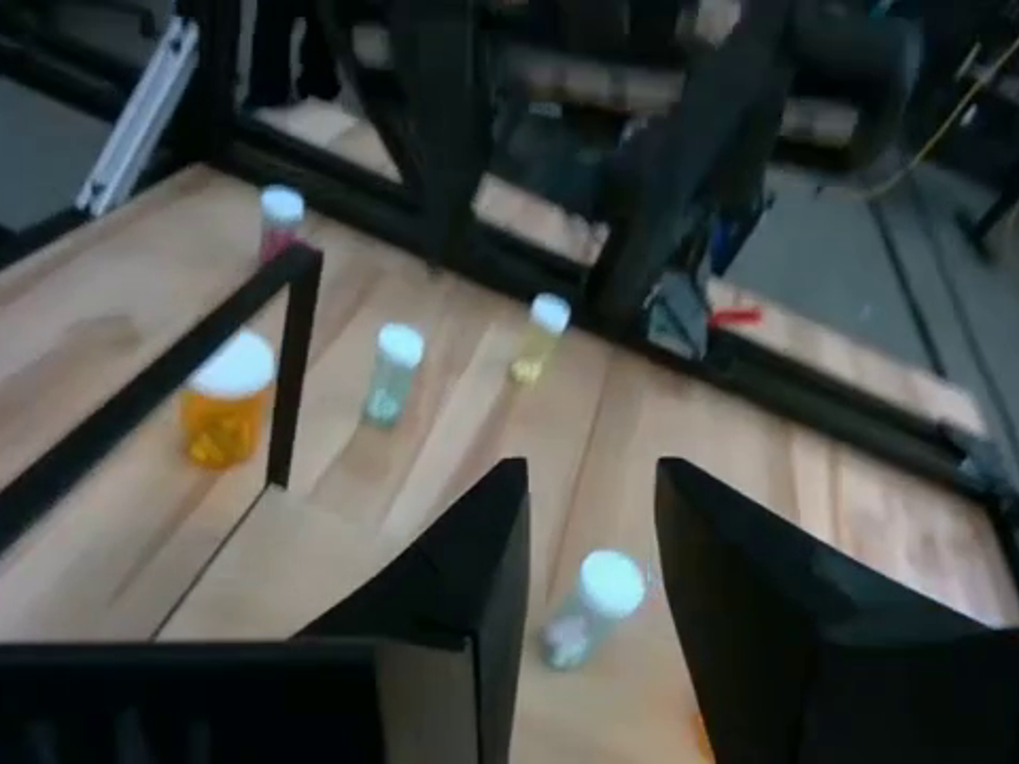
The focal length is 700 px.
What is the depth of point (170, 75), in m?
0.489
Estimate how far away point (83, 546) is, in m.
0.314
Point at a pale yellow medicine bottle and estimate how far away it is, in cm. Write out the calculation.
Location: (548, 325)
Edges: (525, 383), (555, 296)
Size in pixels = √((555 - 525)² + (383 - 296)²) = 92 px
Physical size ≈ 6.7 cm
Depth = focal length × physical size / size in pixels = 700 × 6.7 / 92 = 51.0 cm
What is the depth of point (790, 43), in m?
0.191
